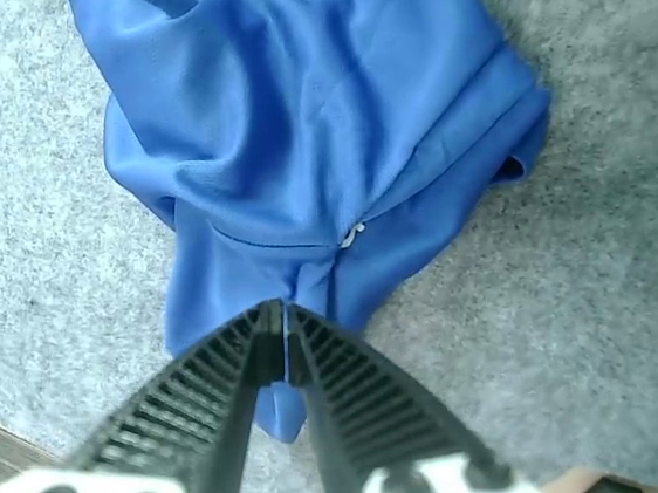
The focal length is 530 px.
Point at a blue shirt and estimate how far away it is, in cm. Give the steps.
Location: (293, 118)
Endpoints: (104, 153), (548, 95)
Size in the image = sqrt((548 - 104)**2 + (153 - 95)**2) = 448 px
Actual size ~ 16.7 cm
Depth = focal length * actual size / size in the image = 530 * 16.7 / 448 = 19.8 cm
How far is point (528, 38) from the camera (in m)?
0.199
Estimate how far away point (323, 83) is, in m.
0.189
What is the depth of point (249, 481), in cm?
24.7
